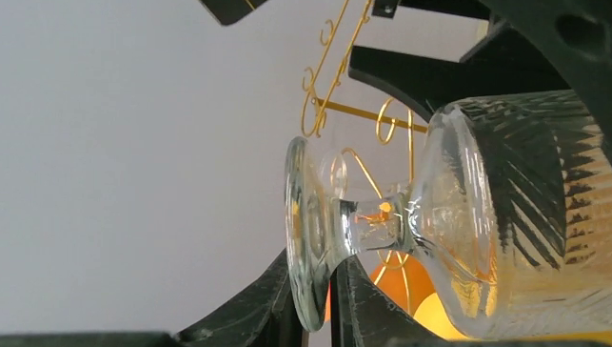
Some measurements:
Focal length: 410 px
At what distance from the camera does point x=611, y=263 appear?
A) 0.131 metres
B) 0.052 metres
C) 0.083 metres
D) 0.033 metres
C) 0.083 metres
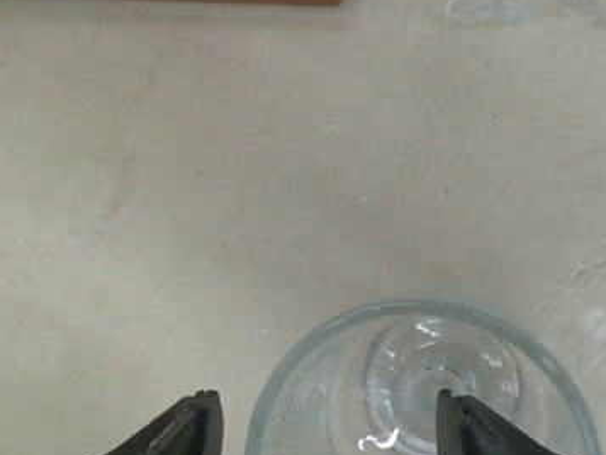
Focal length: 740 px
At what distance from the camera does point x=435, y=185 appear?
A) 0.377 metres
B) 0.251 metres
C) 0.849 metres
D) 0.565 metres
B) 0.251 metres
